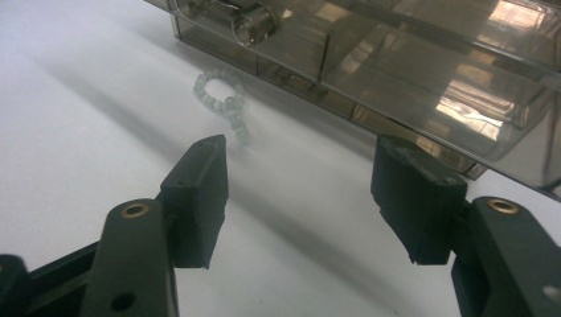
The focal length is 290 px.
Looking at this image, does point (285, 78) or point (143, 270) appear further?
point (285, 78)

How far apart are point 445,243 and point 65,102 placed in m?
0.211

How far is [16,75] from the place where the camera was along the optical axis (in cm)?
18.6

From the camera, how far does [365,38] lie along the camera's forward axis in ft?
0.256

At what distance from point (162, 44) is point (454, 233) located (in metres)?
0.230

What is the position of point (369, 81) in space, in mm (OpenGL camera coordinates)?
(27, 23, -87)

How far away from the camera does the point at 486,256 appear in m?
0.060

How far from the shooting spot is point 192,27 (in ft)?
0.693

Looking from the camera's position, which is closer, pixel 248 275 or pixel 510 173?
pixel 510 173

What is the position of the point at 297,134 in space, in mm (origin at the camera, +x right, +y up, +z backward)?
(11, 15, -178)

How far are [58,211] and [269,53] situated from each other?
4.77 inches

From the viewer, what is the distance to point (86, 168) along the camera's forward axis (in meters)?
0.149

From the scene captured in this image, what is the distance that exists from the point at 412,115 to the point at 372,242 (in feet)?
0.249

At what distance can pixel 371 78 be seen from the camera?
0.086m

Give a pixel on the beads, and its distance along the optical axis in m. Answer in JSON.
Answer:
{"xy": [222, 99], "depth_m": 0.189}

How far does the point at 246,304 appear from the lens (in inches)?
4.61

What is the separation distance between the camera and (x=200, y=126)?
174 millimetres

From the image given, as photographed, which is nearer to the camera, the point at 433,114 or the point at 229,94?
the point at 433,114
